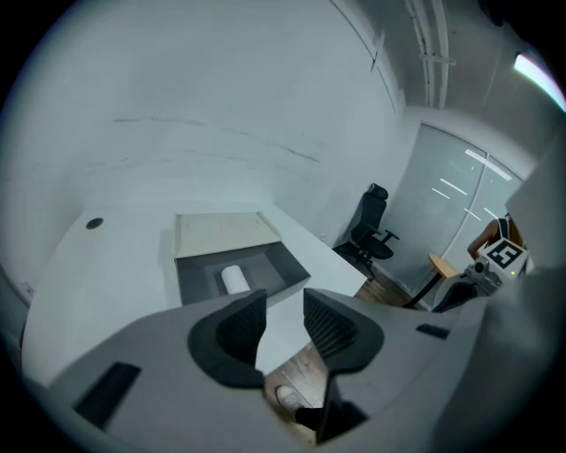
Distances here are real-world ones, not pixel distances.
The vector from point column 402, row 241 to point column 292, row 203 has a length of 191.6 cm.
The vector from point column 256, row 326 to point column 376, row 264 has a length of 244.9 cm.
The vector from point column 272, row 204 to point column 219, row 176 has a length of 31.0 cm.
Point column 351, row 160 appears at a camera distance of 97.6 cm.
Point column 402, row 241 sits 160.1 cm from the camera.
The camera sees point column 376, row 264 at a depth of 191.4 cm.
When point column 256, row 326 and point column 272, row 204 are compared by distance to the camera, the closer is point column 256, row 326.
The picture puts point column 292, row 203 at a depth of 83.7 cm.
